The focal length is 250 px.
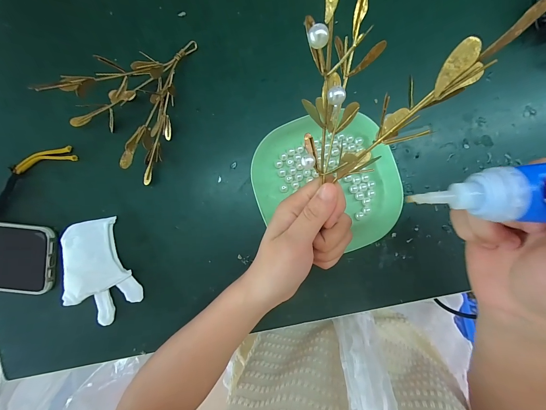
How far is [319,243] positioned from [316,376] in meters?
0.141

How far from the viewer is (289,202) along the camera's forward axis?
197 mm

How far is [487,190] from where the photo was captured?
0.420 ft

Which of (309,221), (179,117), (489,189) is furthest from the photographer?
(179,117)

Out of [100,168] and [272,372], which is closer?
[272,372]

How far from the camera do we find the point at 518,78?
0.897 feet

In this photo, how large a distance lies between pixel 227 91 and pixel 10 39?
286 mm

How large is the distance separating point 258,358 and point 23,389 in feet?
1.674

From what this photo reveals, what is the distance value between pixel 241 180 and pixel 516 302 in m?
0.254

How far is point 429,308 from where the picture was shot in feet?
1.187

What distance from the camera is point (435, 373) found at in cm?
25.6

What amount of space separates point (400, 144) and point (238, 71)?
20.4cm

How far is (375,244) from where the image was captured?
0.931 feet

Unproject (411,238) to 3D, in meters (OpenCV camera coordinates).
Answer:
(0.156, 0.037, 0.281)

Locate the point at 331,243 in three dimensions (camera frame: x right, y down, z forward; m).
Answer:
(0.046, 0.030, 0.197)

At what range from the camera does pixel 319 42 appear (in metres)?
0.119

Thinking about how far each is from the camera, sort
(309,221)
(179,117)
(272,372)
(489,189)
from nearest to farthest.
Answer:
(489,189), (309,221), (272,372), (179,117)

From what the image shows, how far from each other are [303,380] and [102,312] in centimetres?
24.2

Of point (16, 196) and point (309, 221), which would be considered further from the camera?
point (16, 196)

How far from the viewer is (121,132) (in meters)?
0.308

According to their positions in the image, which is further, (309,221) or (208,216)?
(208,216)

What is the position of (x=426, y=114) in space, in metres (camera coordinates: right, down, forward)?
(0.170, -0.100, 0.277)

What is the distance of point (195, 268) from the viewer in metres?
0.293
